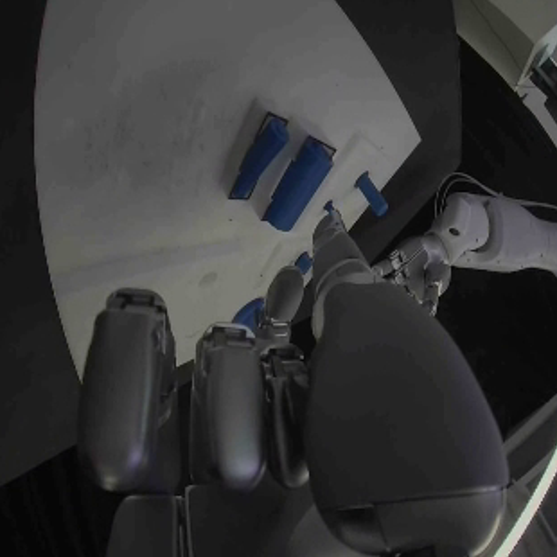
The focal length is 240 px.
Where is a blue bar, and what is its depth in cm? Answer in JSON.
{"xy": [274, 135], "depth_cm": 12.8}
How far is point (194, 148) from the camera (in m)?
0.125
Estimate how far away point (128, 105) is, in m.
0.078
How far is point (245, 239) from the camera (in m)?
0.234
